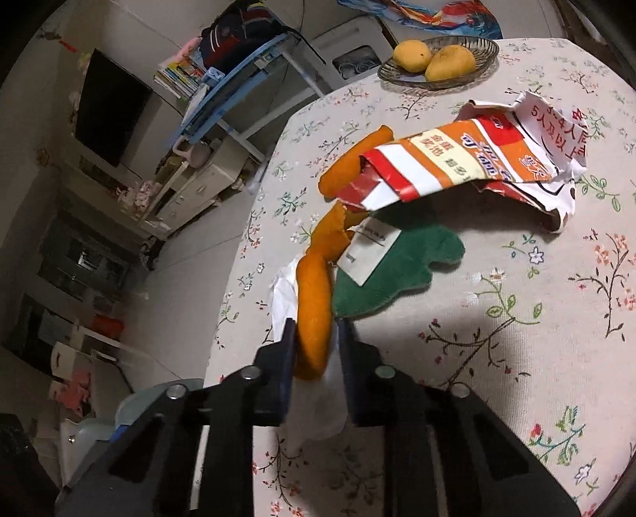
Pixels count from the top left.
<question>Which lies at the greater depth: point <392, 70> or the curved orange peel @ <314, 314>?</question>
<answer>point <392, 70></answer>
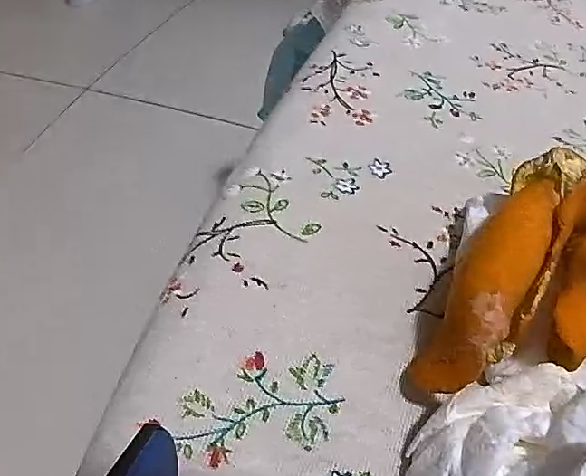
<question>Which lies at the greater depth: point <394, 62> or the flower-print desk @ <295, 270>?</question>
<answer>point <394, 62></answer>
